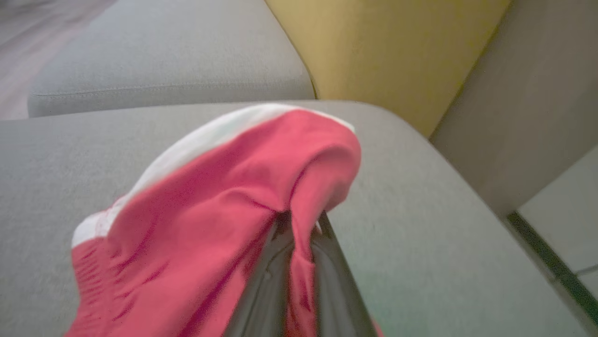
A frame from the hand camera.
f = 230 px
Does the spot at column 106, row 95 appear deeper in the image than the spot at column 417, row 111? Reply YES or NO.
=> NO
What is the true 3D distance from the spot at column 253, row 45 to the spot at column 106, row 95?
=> Measured point to point, the spot at column 253, row 45 and the spot at column 106, row 95 are 0.333 meters apart.
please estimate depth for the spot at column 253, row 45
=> The spot at column 253, row 45 sits 0.550 meters from the camera.
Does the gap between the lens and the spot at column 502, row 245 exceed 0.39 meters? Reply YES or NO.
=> NO
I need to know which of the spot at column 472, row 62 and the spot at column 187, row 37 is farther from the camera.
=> Comparing the spot at column 472, row 62 with the spot at column 187, row 37, the object at greater depth is the spot at column 187, row 37.
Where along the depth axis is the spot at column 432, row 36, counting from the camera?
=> In this image, the depth of the spot at column 432, row 36 is roughly 0.386 meters.
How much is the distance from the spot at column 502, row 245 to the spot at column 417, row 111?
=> The straight-line distance between the spot at column 502, row 245 and the spot at column 417, row 111 is 0.366 meters.
